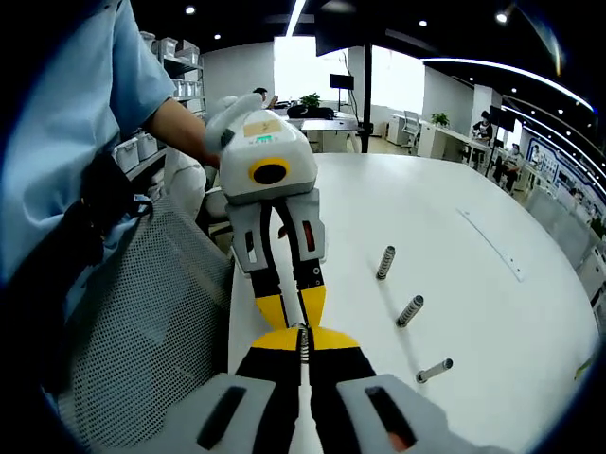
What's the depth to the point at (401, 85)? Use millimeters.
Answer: 3352 millimeters
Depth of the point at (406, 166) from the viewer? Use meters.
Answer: 0.689 meters
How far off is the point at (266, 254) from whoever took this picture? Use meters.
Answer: 0.163 meters
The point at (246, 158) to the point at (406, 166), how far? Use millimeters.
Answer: 754 millimeters
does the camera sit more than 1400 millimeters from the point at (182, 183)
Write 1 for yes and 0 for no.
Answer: 0
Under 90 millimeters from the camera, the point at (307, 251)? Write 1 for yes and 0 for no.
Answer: 0
